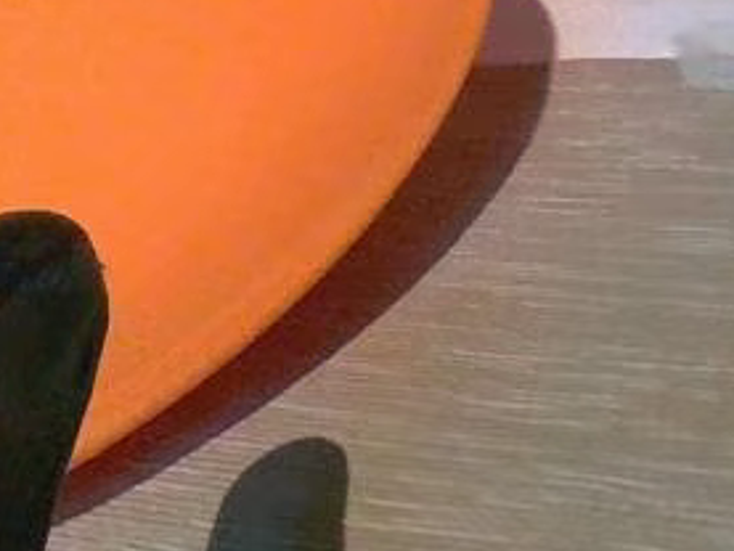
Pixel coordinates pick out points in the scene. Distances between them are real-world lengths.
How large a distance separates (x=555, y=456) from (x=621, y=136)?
0.088 m

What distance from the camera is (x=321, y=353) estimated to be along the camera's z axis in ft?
0.529

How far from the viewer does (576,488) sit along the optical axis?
131 millimetres

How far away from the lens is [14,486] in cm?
8.1

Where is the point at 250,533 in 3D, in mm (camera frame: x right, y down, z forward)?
(-14, 32, 135)

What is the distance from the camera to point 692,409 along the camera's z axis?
0.454 ft

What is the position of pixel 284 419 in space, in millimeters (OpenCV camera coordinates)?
(-11, 20, 151)

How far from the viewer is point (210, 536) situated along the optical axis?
0.136 metres

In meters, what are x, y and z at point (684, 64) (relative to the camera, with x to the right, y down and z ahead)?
(0.070, -0.047, 0.230)

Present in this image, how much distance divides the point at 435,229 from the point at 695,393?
0.059m

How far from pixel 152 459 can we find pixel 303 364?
26 mm

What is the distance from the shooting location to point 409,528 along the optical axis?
131 mm

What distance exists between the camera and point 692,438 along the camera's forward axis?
0.442 feet

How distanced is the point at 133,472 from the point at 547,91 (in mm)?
126

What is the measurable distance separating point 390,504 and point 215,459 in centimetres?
2.7

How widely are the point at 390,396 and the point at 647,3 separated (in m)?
0.164

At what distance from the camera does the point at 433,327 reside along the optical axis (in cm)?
16.3

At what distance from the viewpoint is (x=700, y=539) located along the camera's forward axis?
0.400ft
